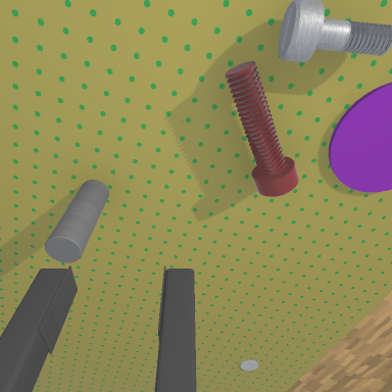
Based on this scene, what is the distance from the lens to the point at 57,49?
0.592ft

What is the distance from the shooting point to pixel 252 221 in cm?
25.5

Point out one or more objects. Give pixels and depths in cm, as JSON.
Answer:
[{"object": "cylinder", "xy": [78, 223], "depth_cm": 18.6}, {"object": "coin", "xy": [249, 364], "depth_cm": 38.1}, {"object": "bolt", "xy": [261, 133], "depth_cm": 18.7}]

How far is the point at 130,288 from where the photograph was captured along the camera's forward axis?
0.301m

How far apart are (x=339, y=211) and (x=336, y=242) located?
36 mm

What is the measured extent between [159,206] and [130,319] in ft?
0.531

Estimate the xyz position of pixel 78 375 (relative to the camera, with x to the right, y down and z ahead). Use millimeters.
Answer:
(-163, 247, 397)

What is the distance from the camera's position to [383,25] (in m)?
0.159

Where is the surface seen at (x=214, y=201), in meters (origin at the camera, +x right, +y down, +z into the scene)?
(0.016, 0.005, 0.243)

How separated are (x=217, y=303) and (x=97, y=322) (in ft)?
0.464

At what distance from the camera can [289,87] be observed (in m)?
0.194

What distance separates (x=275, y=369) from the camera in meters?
0.391

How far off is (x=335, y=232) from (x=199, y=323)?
184mm

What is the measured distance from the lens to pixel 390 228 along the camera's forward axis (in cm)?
26.0

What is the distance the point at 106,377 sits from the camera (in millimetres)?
400
